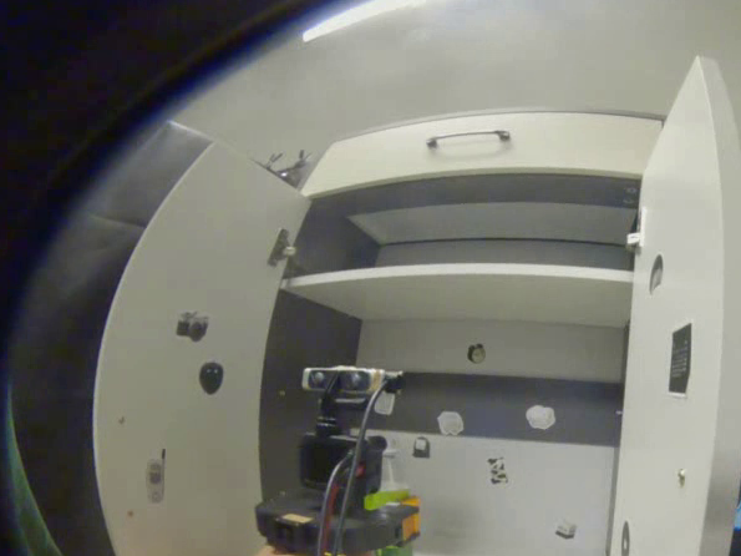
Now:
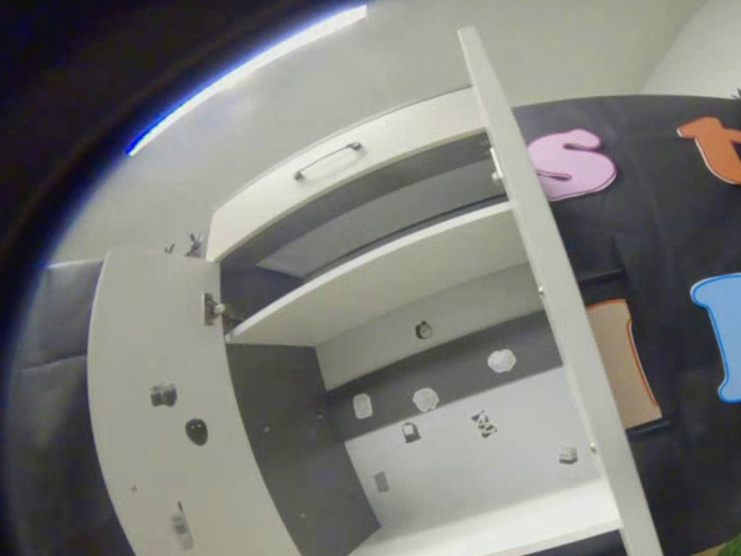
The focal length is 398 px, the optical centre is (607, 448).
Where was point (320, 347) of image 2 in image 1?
[367, 323]
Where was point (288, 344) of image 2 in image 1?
[337, 309]
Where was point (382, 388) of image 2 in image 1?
[412, 393]
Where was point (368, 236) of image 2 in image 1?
[468, 234]
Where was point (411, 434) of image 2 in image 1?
[421, 450]
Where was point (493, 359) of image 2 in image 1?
[533, 412]
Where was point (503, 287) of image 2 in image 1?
[574, 343]
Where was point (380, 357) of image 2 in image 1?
[422, 361]
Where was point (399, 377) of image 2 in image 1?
[432, 389]
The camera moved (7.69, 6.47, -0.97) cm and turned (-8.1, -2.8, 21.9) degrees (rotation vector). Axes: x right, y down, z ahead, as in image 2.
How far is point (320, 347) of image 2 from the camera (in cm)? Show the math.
Same point in image 1: (367, 323)
Lens distortion: too large to triangulate
Depth ≈ 64.7 cm
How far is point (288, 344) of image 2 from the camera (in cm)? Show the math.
Same point in image 1: (337, 309)
Lens distortion: too large to triangulate
Depth ≈ 55.7 cm
